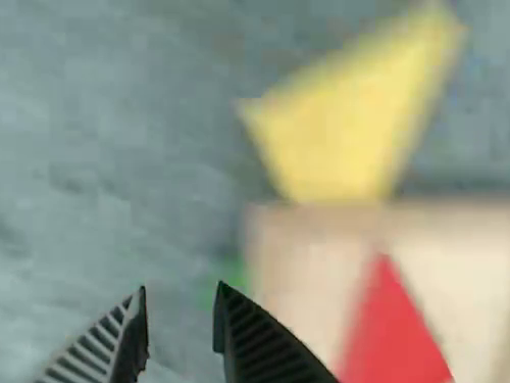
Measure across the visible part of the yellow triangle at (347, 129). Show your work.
Real size ≈ 7.0 cm
Edges: (268, 174), (450, 73)
Size in pixels = √((450 - 268)² + (174 - 73)²) = 208 px
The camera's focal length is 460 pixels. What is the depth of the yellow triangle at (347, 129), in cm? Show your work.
Depth = focal length · real size / size in pixels = 460 · 7.0 / 208 = 15.5 cm
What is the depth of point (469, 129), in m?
0.166
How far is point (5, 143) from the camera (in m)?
0.155
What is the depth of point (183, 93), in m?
0.154
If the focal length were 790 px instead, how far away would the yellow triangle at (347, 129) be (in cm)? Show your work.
Depth = focal length · real size / size in pixels = 790 · 7.0 / 208 = 26.6 cm
